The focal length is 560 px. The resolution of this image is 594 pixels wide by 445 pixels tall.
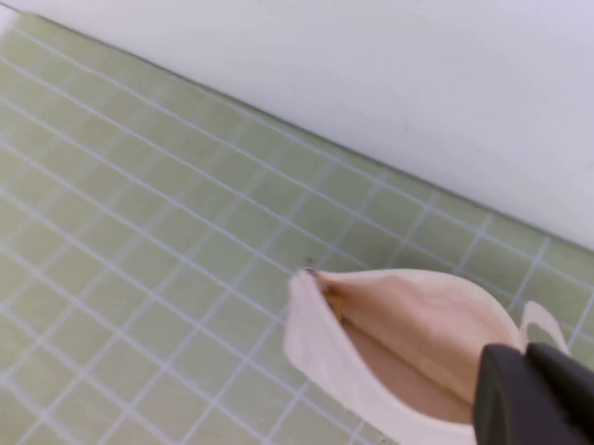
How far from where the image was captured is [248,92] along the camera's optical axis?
1.710 ft

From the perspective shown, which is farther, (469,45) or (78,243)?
(78,243)

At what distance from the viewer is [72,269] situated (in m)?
0.47

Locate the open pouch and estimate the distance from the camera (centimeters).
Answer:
(399, 337), 40.6 centimeters

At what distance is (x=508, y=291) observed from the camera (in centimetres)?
44.4

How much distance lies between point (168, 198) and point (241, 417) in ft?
0.67

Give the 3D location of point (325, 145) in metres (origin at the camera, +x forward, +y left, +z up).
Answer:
(0.520, -0.034, 0.078)

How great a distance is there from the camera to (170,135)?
537 mm

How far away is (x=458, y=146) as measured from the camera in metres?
0.42

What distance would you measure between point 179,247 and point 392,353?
196 millimetres

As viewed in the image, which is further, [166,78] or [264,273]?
[166,78]

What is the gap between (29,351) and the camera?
436 millimetres

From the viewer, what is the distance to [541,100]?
348 millimetres

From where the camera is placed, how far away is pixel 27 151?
541 millimetres

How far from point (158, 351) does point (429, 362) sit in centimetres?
20.2

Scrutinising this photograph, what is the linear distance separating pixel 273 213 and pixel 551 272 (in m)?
0.23

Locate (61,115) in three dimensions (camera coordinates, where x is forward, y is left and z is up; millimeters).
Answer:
(560, 226, 113)

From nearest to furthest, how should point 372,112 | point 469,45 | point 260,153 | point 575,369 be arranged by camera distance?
point 575,369, point 469,45, point 372,112, point 260,153
